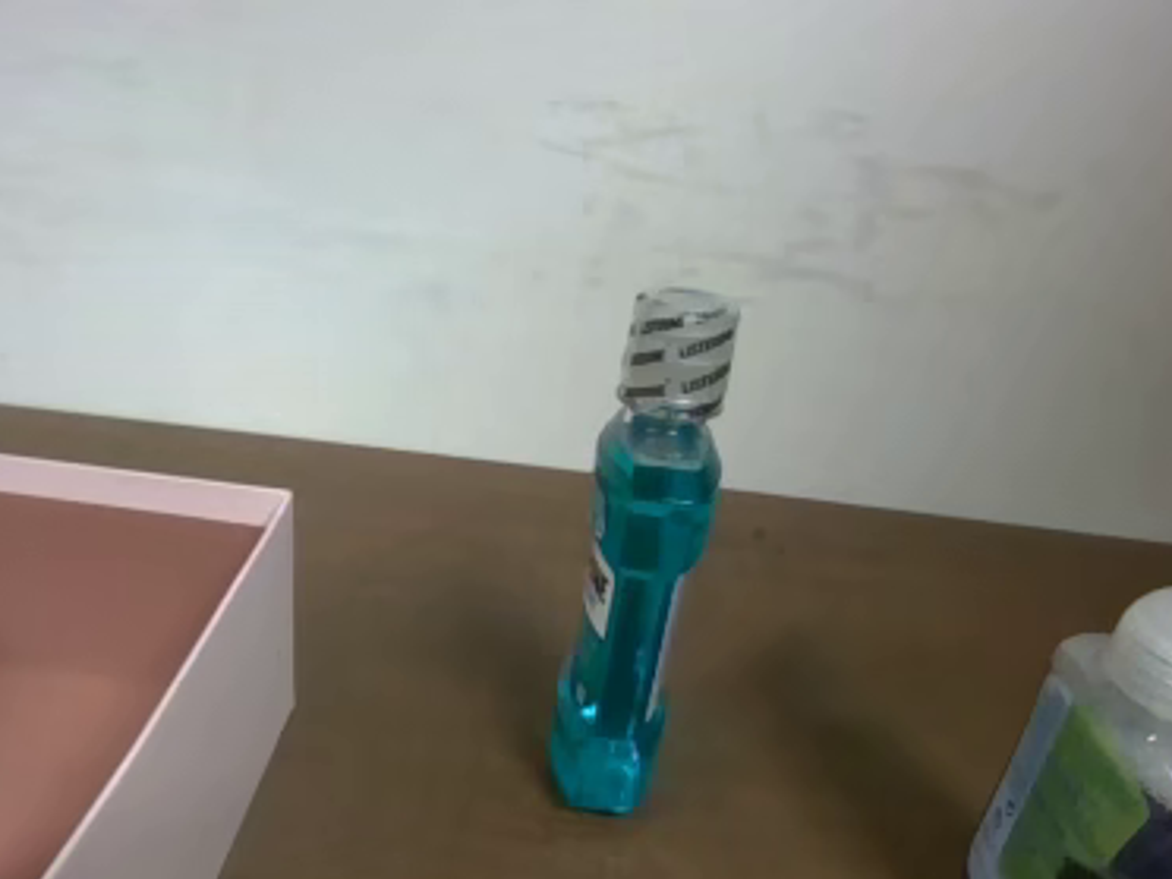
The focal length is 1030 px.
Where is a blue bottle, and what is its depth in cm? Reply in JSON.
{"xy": [653, 455], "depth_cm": 29.9}
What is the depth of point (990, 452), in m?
0.60
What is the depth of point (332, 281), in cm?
59.0
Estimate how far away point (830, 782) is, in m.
0.39
